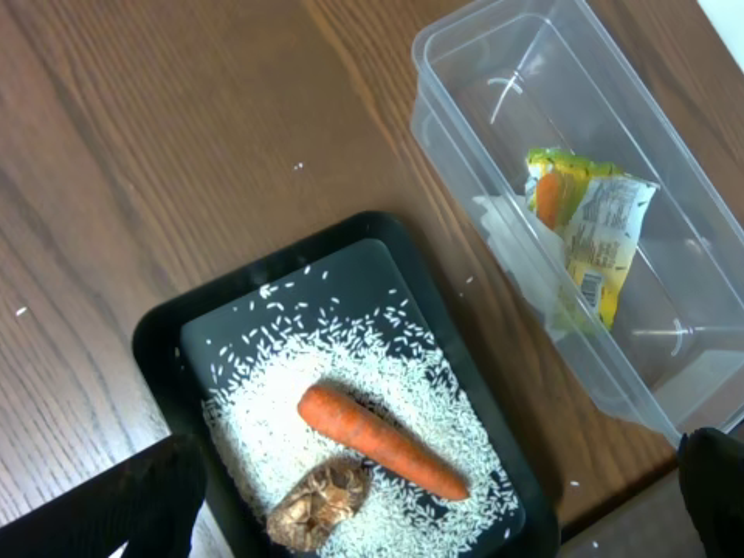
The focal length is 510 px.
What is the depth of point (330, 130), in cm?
39.5
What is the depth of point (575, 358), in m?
0.383
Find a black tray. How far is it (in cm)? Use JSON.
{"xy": [177, 386], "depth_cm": 33.5}
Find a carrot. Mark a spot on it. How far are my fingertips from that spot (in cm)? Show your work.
Where the fingertips would meet: at (438, 457), depth ≈ 9.5 cm
Carrot: at (332, 413), depth ≈ 33.2 cm
Ahead = object depth - fingertip depth = 33.2 - 9.5 = 23.7 cm
Right of the fingertips ≈ -7.2 cm
Down from the fingertips ≈ 5.4 cm
Distance = sqrt(ahead^2 + right^2 + down^2) = sqrt(23.7^2 + (-7.2)^2 + 5.4^2) = 25.4 cm
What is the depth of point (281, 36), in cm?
39.8
